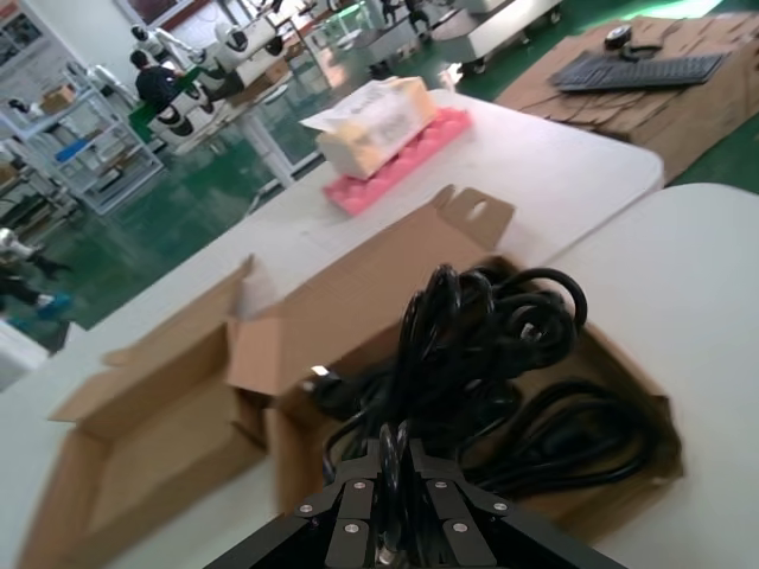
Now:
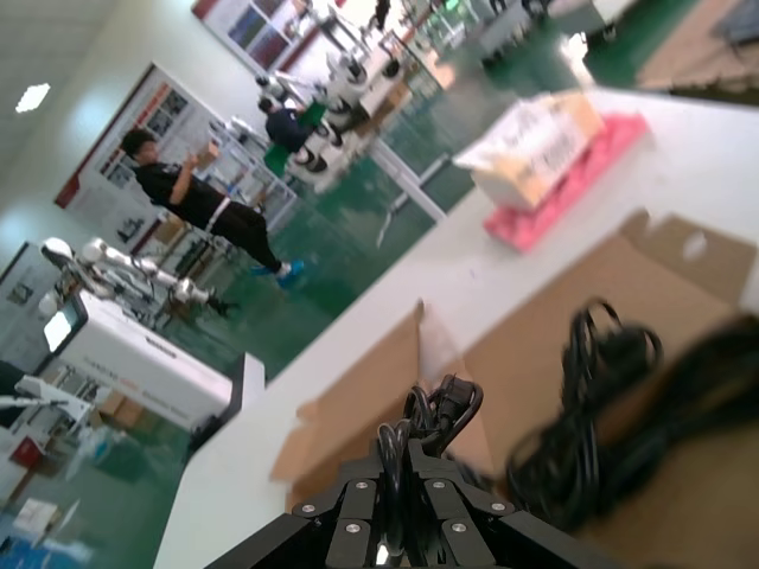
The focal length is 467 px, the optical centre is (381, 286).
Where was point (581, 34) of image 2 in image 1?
[458, 64]
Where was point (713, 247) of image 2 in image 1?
[489, 209]
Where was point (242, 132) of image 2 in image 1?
[107, 83]
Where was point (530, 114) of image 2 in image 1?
[377, 90]
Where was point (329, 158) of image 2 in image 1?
[196, 121]
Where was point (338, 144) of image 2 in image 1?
[208, 109]
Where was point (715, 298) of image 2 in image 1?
[480, 247]
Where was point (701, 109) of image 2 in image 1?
[512, 114]
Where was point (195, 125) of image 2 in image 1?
[47, 62]
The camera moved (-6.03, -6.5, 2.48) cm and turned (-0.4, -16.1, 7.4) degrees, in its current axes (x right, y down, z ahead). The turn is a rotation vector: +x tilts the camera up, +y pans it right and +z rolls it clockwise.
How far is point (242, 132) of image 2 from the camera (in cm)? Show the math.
In image 1: (107, 83)
Lens distortion: small
With the camera's turn undone = (107, 83) rotated by (0.4, 16.1, -7.4) degrees = (241, 128)
Shift in y = 128 − 132 = -4 px, too small to triangulate
Depth ≈ 671.7 cm
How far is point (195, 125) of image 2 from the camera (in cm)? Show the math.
In image 1: (47, 62)
Lens distortion: small
With the camera's turn undone = (47, 62) rotated by (0.4, 16.1, -7.4) degrees = (194, 121)
Shift in y = 121 − 125 = -4 px, too small to triangulate
Depth ≈ 672.9 cm
